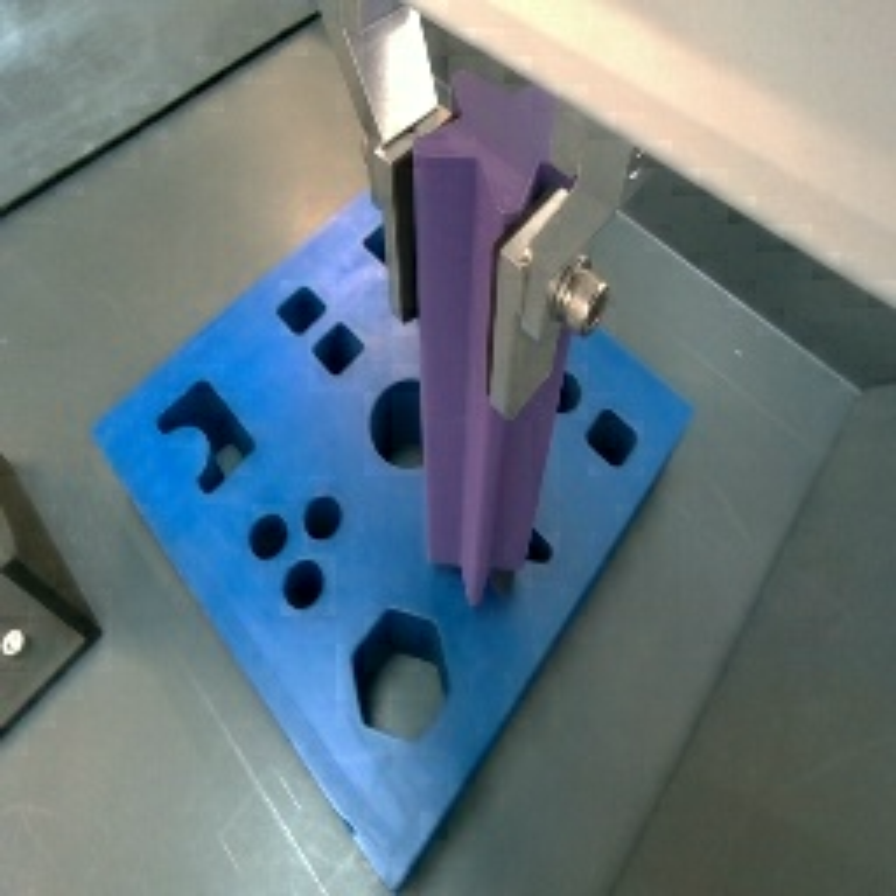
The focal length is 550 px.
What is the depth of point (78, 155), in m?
0.45
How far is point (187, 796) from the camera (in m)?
0.26
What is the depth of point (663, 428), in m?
0.29
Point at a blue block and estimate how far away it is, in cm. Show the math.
Pixel: (267, 460)
Edges: (147, 380), (551, 645)
Size in pixels = √((551 - 147)² + (645 - 380)²) = 483 px
True size ≈ 23.6 cm
Depth = focal length · true size / size in pixels = 550 · 23.6 / 483 = 26.9 cm
